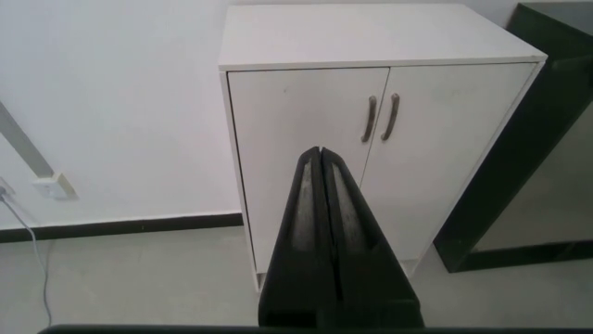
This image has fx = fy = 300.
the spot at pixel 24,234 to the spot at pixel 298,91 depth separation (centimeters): 67.8
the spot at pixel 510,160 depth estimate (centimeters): 84.1
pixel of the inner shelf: Can't see any inner shelf.
